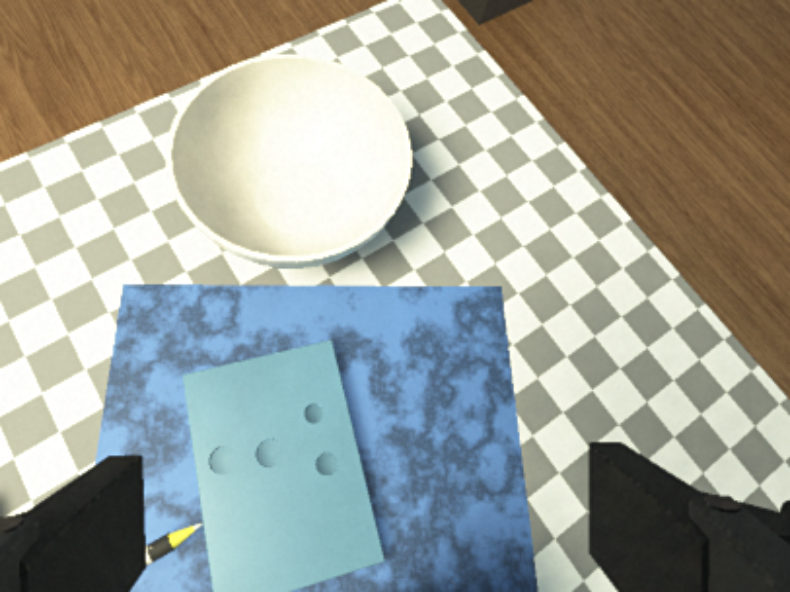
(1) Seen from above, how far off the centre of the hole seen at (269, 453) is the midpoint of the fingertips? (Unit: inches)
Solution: 1.7
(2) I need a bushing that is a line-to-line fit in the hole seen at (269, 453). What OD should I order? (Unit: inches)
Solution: 0.6
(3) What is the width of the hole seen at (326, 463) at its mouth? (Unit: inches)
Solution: 0.5
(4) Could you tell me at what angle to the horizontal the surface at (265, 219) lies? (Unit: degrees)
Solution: 6
